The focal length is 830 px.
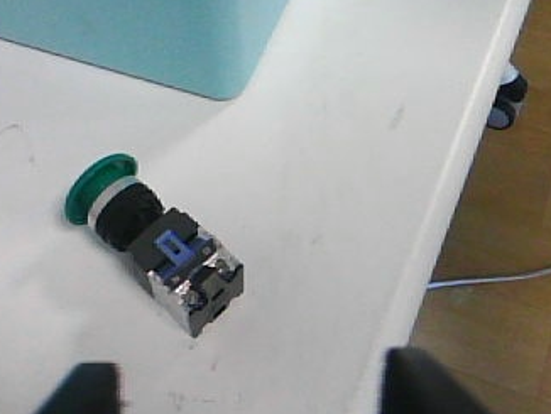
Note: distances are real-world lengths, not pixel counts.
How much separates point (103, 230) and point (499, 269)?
957mm

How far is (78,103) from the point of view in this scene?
40.8cm

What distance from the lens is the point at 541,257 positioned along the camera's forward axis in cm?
121.8

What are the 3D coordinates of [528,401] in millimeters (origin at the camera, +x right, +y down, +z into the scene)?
(336, 258, 1124)

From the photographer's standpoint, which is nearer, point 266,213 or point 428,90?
point 266,213

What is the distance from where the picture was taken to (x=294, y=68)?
16.12 inches

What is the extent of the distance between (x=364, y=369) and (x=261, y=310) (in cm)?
4.9

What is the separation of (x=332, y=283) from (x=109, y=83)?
0.15 metres

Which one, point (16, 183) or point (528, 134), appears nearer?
point (16, 183)

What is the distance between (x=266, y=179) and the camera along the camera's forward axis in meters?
0.38

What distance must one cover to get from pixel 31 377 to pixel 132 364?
0.04m

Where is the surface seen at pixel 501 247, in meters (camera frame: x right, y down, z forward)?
(0.333, 0.059, 1.230)

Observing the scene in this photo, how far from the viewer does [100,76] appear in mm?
414

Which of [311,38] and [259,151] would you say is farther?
[311,38]

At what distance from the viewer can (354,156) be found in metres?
0.38

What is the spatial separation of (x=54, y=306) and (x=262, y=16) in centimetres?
16.0

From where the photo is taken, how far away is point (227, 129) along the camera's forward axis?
0.40 metres

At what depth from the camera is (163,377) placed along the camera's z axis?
342 mm

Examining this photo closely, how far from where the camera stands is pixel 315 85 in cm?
40.4

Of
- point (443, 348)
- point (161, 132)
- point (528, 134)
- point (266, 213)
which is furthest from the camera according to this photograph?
point (528, 134)

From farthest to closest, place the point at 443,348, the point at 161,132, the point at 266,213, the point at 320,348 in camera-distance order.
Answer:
the point at 443,348 → the point at 161,132 → the point at 266,213 → the point at 320,348

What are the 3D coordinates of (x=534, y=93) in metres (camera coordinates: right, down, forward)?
(0.423, -0.185, 1.349)

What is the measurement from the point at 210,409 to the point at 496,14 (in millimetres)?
239
